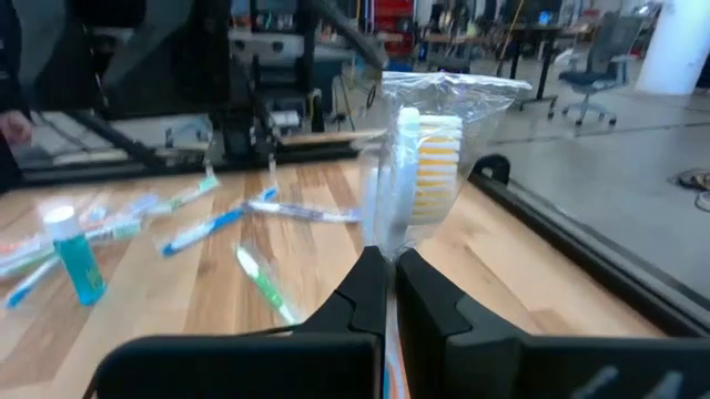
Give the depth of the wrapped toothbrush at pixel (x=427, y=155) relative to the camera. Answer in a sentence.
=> I'd say 88 mm.
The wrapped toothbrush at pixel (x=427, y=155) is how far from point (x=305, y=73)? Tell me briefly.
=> About 151 mm, straight-line.
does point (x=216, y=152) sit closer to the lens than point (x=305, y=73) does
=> no
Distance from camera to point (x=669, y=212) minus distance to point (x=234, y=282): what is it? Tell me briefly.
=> Roughly 1932 mm farther from the camera.
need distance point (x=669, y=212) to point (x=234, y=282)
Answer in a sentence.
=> I get 2897 mm.
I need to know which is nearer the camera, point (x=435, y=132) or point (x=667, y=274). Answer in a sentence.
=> Point (x=435, y=132) is in front.
